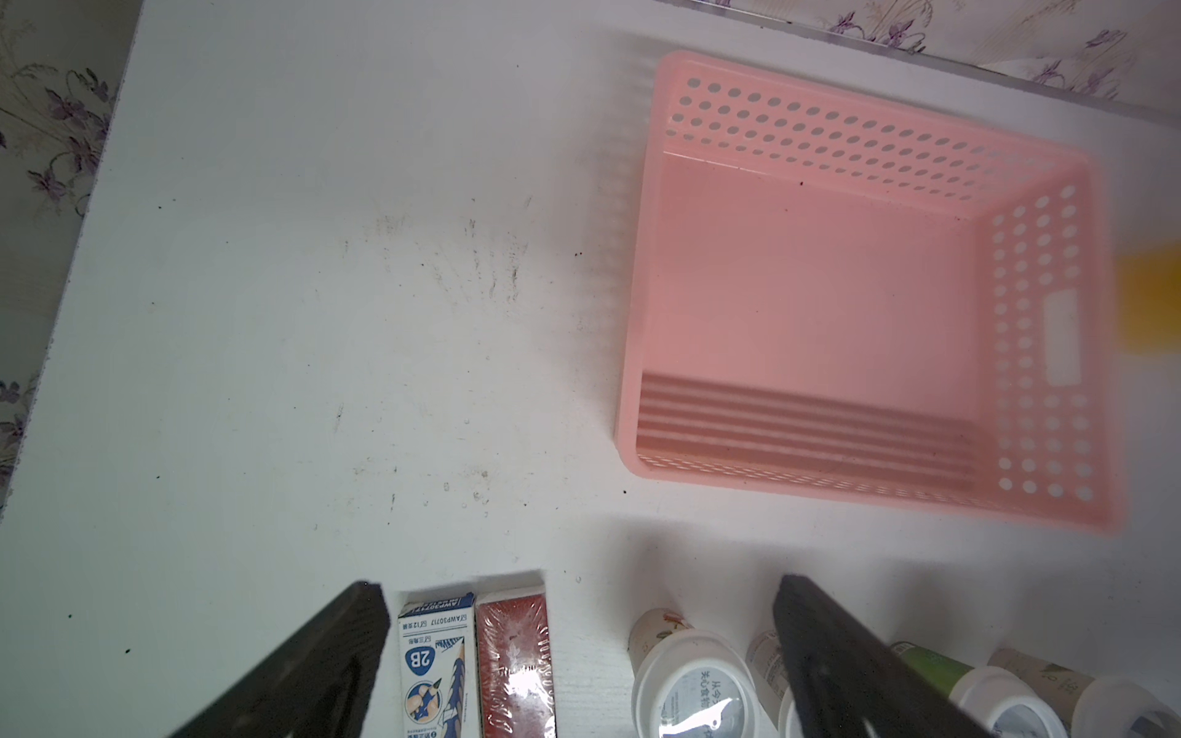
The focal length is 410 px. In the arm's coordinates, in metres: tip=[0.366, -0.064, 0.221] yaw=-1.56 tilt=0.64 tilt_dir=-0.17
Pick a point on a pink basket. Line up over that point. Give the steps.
Pink basket: at (871, 321)
Going straight down, the gripper lands at: (545, 485)
Error right in the image ≈ 0.273 m
Error up in the image ≈ 0.122 m
Image right, in the arm's axes = (cos(yaw), sin(yaw)) = (cos(-1.56), sin(-1.56)) = (0.011, -1.000)
Image up, in the arm's axes = (-sin(yaw), cos(yaw)) = (1.000, 0.011)
Move = error right × image right + error up × image up = 0.273 × (0.011, -1.000) + 0.122 × (1.000, 0.011) = (0.125, -0.272) m
Goal = tip + move = (0.366, -0.064) + (0.125, -0.272) = (0.491, -0.336) m
Distance to move = √(0.125² + (-0.272)²) = 0.299 m
Lined up already (within 0.02 m)? 0.299 ≥ 0.02, so no
